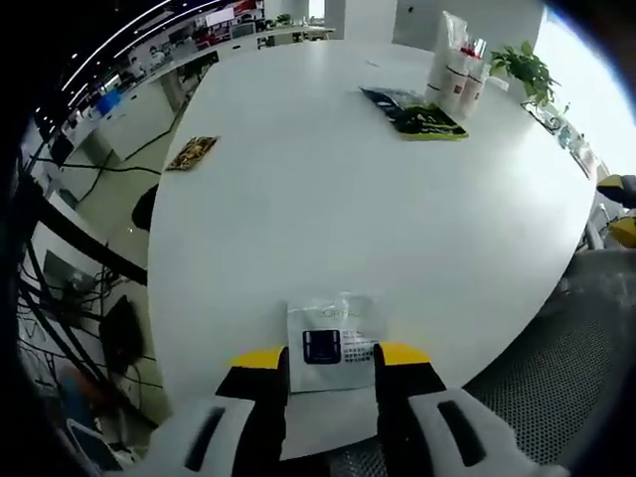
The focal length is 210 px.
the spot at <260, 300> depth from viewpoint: 0.130 meters
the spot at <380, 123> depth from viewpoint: 0.213 meters
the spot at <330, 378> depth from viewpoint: 0.110 meters
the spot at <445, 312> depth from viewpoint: 0.126 meters
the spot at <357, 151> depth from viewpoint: 0.189 meters
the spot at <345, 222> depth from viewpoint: 0.155 meters
